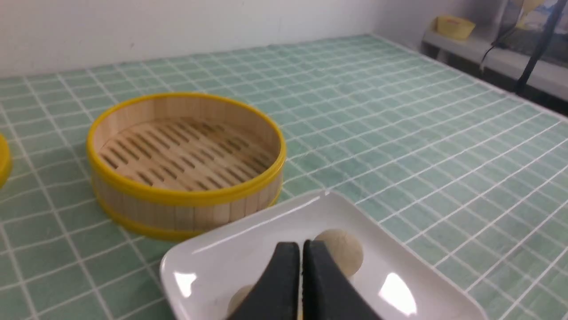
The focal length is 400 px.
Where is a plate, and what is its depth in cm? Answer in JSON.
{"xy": [215, 263], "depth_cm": 38.5}
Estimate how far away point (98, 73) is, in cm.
68.4
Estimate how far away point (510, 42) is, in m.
1.289
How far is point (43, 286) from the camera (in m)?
0.346
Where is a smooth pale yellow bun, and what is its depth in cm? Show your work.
Pixel: (342, 243)
Opposite edges: (327, 229), (359, 267)
Size in pixels = sqrt((359 - 327)^2 + (267 - 229)^2) = 50 px
True size ≈ 4.9 cm
Depth = focal length * true size / size in pixels = 400 * 4.9 / 50 = 39.2 cm
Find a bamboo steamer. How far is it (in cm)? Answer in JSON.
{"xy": [186, 149], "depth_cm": 49.7}
